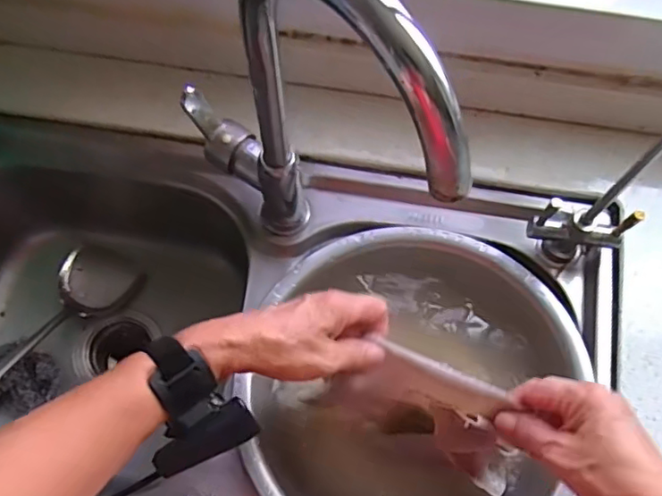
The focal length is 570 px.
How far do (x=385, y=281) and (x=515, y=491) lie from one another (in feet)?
0.806

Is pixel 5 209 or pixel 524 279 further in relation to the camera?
pixel 5 209

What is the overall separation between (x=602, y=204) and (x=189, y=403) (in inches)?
14.70

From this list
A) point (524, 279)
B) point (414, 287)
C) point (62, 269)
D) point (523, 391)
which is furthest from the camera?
point (62, 269)

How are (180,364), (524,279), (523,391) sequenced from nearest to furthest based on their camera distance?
(180,364) → (523,391) → (524,279)

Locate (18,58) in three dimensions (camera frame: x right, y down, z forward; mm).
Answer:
(-330, -196, 641)

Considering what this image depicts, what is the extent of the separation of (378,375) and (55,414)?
0.228 meters

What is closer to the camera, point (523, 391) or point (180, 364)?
point (180, 364)

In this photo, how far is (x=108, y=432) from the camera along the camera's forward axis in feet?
1.045

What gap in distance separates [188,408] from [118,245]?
431mm

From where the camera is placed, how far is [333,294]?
0.416m

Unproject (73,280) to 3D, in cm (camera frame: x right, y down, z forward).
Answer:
(-32.3, 4.4, 72.8)

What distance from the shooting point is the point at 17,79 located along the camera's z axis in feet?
2.114

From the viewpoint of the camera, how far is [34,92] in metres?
0.646

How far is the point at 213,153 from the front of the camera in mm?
534

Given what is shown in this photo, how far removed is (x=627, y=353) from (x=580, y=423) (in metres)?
0.192

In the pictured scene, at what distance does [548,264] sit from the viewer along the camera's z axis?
58.0cm

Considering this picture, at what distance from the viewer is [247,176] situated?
1.760 ft

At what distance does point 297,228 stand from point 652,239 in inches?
13.69

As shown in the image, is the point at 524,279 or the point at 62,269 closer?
the point at 524,279

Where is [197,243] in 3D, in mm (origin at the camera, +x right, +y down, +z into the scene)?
(-170, -2, 747)

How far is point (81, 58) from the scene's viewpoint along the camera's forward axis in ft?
2.132

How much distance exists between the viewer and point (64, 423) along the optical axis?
0.312 metres
